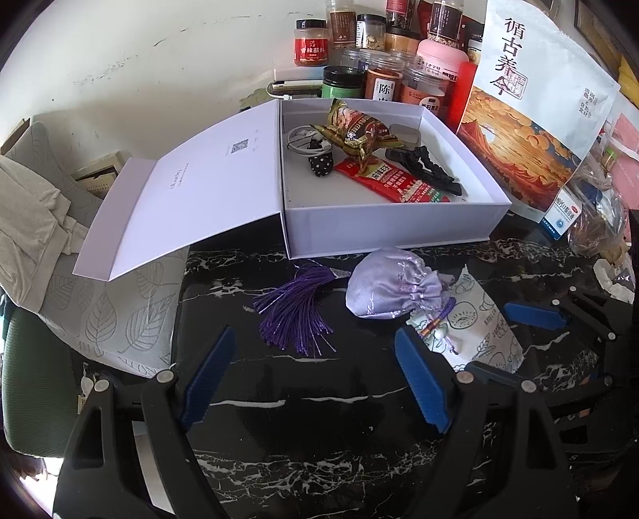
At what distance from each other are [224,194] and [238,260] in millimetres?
61

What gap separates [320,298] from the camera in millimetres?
196

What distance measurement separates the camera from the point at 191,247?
0.730 ft

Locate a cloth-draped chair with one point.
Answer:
(48, 208)

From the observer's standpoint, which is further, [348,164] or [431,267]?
[348,164]

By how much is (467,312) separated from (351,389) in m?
0.099

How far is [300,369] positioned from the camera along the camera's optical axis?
0.537 feet

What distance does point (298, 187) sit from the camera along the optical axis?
0.263 m

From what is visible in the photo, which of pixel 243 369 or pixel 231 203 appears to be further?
pixel 231 203

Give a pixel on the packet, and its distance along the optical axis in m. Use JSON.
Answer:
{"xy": [483, 339], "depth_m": 0.131}

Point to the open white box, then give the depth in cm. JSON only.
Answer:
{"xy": [391, 232], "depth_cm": 20.2}

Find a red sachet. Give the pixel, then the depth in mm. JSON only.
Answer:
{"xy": [399, 184], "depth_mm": 256}

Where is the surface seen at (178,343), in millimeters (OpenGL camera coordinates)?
(-112, -71, -169)

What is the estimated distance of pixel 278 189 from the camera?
0.175 meters

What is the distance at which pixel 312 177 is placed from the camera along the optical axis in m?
0.273

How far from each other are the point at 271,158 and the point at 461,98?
0.370m

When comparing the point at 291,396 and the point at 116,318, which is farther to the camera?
the point at 116,318

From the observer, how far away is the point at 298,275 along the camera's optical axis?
0.205m

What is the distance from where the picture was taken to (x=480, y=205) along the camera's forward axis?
0.599 ft

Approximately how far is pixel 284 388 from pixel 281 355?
0.082 ft

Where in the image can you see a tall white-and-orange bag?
(531, 120)

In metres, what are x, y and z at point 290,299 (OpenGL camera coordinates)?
(-0.019, -0.032, -0.181)

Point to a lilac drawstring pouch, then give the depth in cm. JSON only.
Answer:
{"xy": [387, 288], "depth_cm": 15.8}
